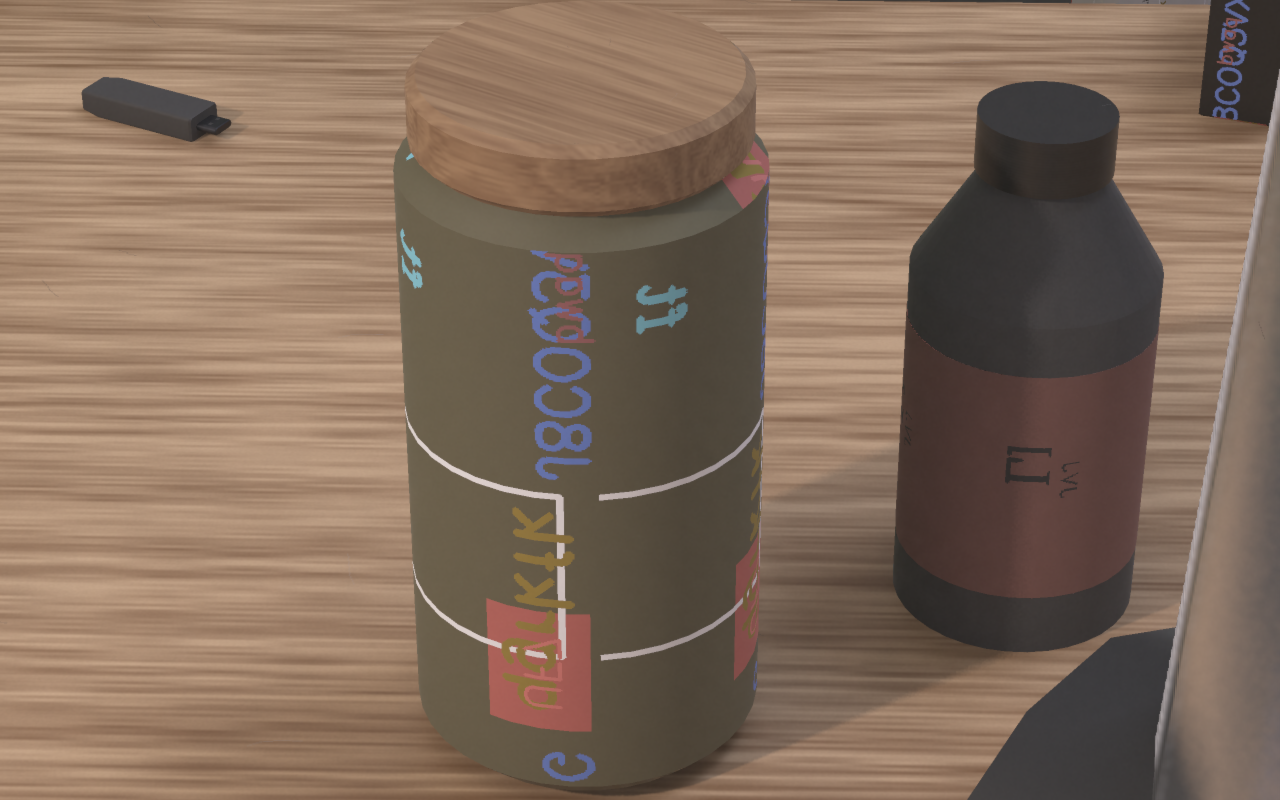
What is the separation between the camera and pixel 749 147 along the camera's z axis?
0.577 meters

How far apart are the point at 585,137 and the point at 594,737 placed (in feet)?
0.441

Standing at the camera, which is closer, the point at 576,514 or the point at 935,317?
the point at 576,514

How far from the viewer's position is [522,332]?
569 mm

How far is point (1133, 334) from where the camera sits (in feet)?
2.100

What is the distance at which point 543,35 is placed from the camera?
0.592 meters

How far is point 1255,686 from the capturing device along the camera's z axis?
1.069ft

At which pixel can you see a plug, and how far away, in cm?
(153, 108), 89.1 cm

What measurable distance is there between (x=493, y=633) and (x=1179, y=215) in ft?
1.044

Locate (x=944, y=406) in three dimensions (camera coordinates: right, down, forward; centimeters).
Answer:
(6.6, 0.1, 65.1)

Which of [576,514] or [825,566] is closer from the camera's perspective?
[576,514]

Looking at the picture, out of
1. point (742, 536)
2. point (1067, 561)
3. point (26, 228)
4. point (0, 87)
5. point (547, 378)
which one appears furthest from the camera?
point (0, 87)

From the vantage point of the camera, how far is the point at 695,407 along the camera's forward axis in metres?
0.585

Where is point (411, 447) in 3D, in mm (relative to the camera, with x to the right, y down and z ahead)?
(-47, 10, 612)

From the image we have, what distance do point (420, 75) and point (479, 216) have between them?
0.033m

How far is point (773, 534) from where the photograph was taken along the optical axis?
0.715 m

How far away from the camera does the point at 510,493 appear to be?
59.0 centimetres

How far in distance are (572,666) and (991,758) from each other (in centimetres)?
9.8
